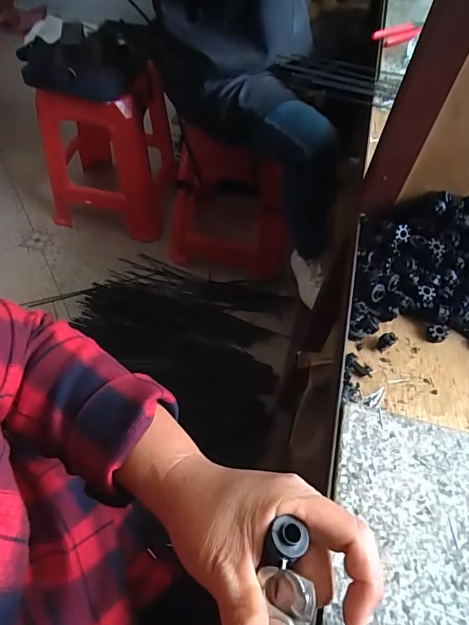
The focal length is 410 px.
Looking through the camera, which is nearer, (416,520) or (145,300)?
(416,520)

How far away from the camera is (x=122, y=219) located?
5.234 feet

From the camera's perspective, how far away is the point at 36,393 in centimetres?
29.7

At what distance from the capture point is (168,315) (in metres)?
1.356

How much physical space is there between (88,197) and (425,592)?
148.7 centimetres

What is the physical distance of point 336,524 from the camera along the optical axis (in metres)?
0.202

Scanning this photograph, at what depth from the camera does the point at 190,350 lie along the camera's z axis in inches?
51.34

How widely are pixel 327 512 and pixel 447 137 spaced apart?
372 mm

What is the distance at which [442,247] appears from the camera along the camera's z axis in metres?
0.416

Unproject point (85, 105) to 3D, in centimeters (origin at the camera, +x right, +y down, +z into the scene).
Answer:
(-44.8, -62.2, 121.1)

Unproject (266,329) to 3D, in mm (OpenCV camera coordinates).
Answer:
(102, 52, 1344)

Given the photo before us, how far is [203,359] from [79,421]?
1007 mm

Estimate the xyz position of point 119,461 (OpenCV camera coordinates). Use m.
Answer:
(-0.072, 0.092, 0.258)

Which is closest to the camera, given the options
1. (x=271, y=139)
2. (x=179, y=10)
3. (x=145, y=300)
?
(x=179, y=10)

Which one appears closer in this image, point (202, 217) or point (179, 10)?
point (179, 10)

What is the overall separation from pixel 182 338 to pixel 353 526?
1.141m

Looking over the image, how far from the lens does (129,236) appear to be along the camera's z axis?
1588 millimetres

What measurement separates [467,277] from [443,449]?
0.183m

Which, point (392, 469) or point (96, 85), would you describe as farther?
point (96, 85)

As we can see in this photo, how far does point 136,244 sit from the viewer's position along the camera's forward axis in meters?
1.552

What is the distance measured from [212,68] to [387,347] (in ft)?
2.711

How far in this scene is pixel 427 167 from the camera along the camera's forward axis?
43.3 cm

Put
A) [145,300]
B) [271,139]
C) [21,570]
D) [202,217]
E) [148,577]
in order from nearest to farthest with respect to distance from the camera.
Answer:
[21,570] → [148,577] → [271,139] → [145,300] → [202,217]
